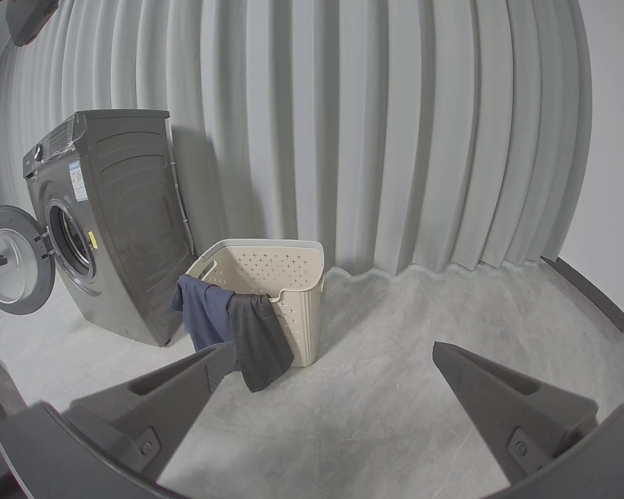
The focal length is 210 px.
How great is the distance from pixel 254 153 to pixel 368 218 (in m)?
0.598

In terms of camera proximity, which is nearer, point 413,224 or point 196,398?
point 196,398

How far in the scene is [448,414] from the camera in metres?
0.455

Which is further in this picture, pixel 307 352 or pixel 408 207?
pixel 408 207

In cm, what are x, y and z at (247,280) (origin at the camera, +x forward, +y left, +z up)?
(80.7, 24.9, -12.1)

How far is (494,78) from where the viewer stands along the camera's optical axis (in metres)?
0.547

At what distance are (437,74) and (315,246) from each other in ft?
2.954

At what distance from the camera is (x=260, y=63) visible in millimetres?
657

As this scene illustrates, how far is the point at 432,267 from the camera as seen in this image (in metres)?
1.049

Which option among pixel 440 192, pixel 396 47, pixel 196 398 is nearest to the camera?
pixel 196 398

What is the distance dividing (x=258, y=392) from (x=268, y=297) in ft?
1.127

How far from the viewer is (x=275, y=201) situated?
920 millimetres

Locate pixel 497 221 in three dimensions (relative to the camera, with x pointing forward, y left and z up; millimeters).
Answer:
(894, -998, 138)

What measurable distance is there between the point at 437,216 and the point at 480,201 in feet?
0.815

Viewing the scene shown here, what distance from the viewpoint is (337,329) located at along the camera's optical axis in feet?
2.635

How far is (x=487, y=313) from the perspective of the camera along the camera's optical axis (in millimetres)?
764

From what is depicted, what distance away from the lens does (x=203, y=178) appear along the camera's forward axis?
36.75 inches

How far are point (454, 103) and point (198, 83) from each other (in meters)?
1.132

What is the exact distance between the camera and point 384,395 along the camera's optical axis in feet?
1.811

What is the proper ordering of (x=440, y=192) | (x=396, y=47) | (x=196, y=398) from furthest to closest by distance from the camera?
(x=440, y=192) > (x=396, y=47) > (x=196, y=398)

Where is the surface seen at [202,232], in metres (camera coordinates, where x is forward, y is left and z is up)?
(1.022, 0.557, 0.084)

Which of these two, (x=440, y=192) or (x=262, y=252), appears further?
(x=440, y=192)

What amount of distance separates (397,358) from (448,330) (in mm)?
266
